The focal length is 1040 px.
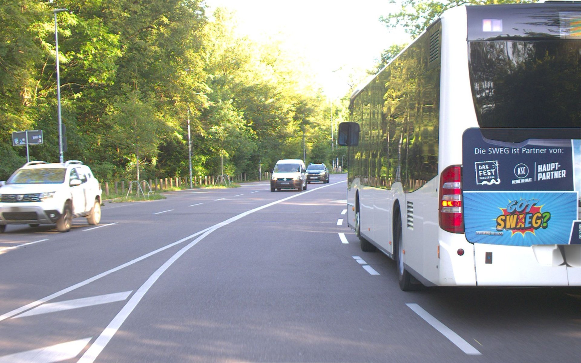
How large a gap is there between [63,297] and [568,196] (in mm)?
6407

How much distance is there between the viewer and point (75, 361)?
825 cm

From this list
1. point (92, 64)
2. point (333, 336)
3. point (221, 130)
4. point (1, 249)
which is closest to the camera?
point (333, 336)

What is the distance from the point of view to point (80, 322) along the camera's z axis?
1038 centimetres

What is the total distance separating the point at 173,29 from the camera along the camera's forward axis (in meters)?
64.0

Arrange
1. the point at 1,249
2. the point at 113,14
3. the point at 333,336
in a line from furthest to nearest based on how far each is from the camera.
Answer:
the point at 113,14 → the point at 1,249 → the point at 333,336

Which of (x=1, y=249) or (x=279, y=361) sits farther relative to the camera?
(x=1, y=249)

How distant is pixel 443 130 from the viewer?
963 centimetres

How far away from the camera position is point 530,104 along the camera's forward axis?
8.19m

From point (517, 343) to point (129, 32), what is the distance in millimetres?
54612

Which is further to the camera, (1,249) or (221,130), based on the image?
(221,130)

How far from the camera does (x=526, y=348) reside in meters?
8.69

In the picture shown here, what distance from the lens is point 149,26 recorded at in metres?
63.0

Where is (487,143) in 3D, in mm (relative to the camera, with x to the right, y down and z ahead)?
(1570, -271, 8203)

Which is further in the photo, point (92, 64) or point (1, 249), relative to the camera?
point (92, 64)

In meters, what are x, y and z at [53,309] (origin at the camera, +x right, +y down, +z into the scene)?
(-2.54, 1.42, 11.20)

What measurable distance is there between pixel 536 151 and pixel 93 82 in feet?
211

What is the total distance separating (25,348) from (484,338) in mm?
4009

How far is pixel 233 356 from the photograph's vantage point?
329 inches

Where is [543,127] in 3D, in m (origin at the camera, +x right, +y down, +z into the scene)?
(2.02, -0.40, 8.22)

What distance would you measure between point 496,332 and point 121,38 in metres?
51.0

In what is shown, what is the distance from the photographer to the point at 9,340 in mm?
9251

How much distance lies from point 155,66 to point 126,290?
166 feet
